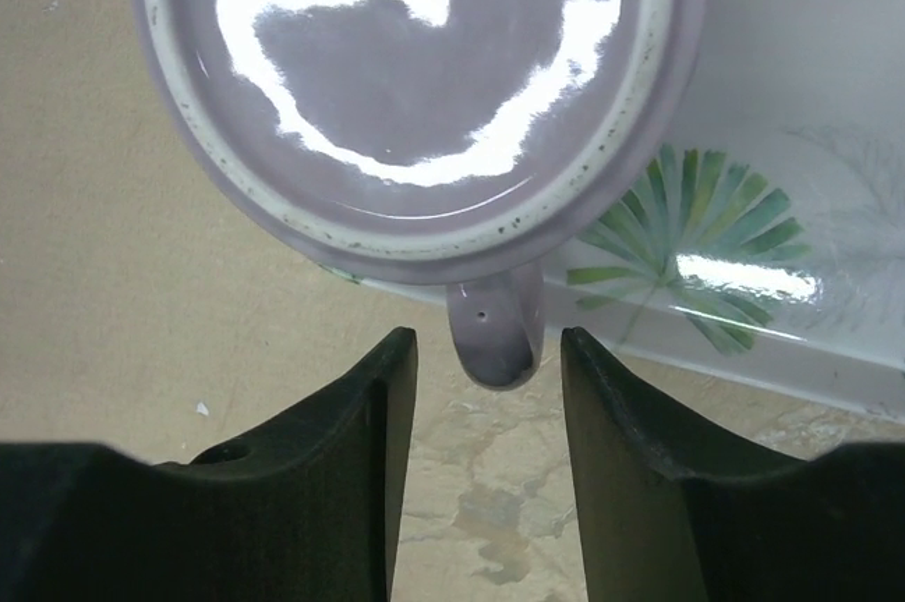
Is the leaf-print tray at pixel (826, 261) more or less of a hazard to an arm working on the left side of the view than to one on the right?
Less.
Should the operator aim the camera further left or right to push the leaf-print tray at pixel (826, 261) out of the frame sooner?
Left.
